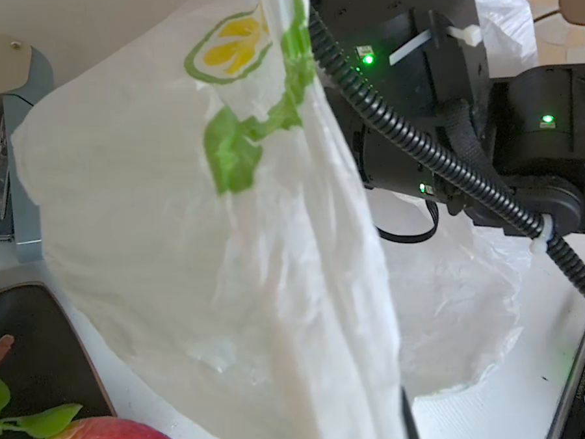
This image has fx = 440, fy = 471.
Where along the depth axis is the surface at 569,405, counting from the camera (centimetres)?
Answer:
In camera coordinates, the surface at 569,405 has a depth of 43.9cm.
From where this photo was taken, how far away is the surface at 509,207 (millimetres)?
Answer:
In this image, the depth of the surface at 509,207 is roughly 171mm.
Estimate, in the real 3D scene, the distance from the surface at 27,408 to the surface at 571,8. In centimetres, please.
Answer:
The direct distance between the surface at 27,408 and the surface at 571,8 works out to 68.7cm.
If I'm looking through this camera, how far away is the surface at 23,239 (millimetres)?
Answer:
The distance from the camera to the surface at 23,239 is 317mm.
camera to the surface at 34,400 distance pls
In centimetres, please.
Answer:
The surface at 34,400 is at a depth of 31.0cm.
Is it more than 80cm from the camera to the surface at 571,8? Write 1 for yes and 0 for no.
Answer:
0
